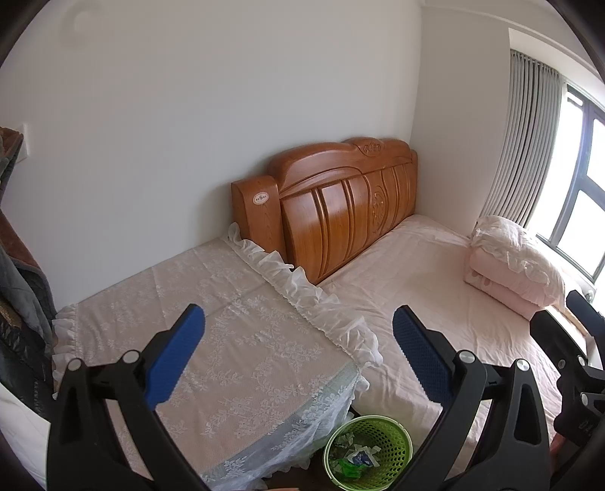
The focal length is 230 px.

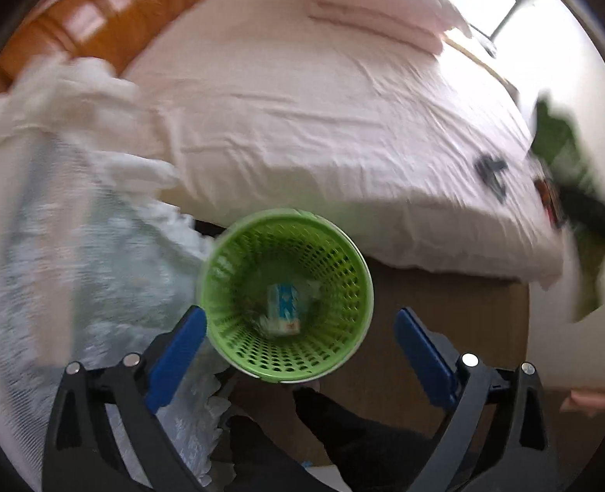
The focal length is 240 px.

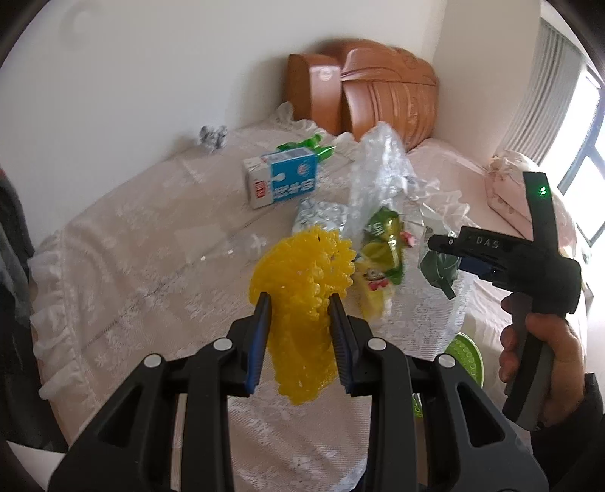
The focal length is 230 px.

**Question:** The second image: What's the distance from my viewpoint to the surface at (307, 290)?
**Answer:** 0.554 m

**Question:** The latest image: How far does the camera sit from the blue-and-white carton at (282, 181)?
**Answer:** 0.324 m

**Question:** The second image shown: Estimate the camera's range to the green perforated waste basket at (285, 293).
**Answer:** 0.520 m

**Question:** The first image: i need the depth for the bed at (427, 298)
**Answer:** 0.990 m

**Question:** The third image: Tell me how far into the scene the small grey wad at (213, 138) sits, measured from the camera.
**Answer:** 0.428 m

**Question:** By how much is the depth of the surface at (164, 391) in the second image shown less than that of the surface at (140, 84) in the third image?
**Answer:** 0.214 m

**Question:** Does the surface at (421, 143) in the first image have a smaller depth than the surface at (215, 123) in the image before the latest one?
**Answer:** Nope

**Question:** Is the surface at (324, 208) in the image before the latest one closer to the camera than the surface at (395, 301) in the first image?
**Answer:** Yep

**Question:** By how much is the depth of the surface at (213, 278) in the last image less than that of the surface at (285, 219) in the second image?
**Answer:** 0.126 m

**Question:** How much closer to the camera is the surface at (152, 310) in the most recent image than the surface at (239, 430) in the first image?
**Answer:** 0.070 m

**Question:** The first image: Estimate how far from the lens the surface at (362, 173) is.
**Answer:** 1.063 m

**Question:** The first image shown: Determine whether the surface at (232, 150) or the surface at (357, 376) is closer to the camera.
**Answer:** The surface at (357, 376)

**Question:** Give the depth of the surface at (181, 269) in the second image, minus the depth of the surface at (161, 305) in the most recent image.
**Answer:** 0.068 m

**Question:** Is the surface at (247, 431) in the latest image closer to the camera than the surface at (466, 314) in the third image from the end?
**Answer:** Yep

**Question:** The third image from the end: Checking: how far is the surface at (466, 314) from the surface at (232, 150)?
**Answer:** 1.238 m

